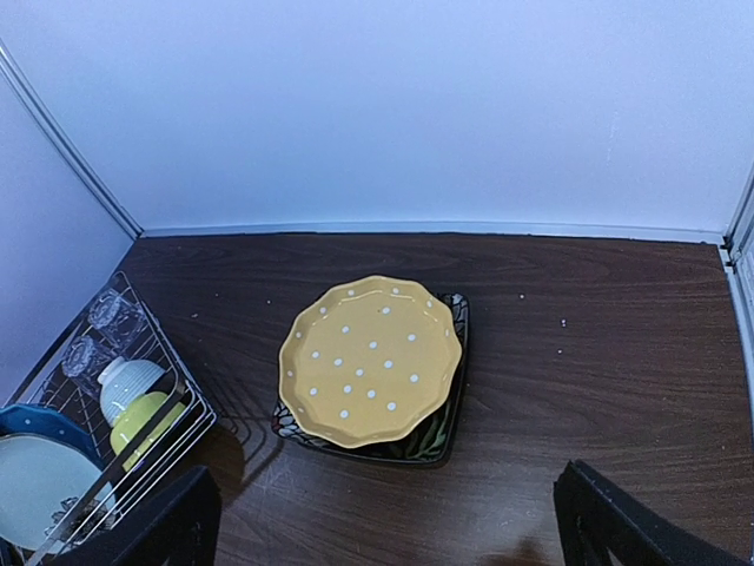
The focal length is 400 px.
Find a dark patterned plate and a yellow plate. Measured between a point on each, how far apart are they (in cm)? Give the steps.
Dark patterned plate: pixel (425, 447), depth ≈ 34.1 cm
Yellow plate: pixel (370, 356), depth ≈ 41.7 cm
Gap across the image ≈ 8.8 cm
Depth gap = 41.7 - 34.1 = 7.6 cm
Distance = √(gap across the image² + depth gap²) = √(8.8² + 7.6²) = 11.6 cm
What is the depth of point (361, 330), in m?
0.440
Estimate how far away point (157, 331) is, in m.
0.460
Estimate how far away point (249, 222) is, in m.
0.705
